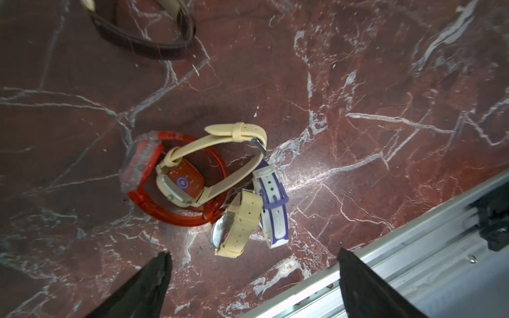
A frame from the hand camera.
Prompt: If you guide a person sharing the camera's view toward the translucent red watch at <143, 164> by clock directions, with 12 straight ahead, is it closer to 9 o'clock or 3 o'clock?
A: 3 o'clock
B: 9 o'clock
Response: B

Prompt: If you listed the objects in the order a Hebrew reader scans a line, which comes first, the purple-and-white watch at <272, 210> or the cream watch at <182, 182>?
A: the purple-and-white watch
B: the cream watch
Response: A

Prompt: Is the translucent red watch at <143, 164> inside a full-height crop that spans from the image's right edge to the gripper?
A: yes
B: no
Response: B

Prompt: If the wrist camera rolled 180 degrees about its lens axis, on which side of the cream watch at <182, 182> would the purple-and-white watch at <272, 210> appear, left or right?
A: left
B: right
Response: A

